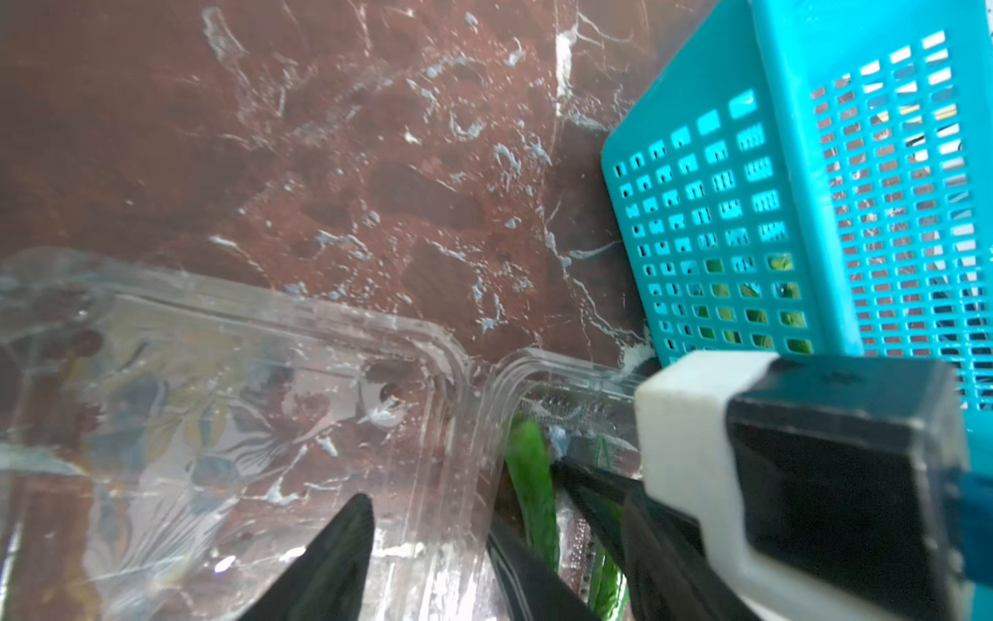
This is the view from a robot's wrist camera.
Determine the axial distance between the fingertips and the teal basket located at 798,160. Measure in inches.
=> approx. 1.7 inches
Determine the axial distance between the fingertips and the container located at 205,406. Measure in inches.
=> approx. 1.2 inches
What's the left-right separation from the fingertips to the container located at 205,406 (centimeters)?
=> 10.0 centimeters to the left
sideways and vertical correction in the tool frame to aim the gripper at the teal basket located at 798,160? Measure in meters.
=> 0.087 meters to the right; 0.079 meters up
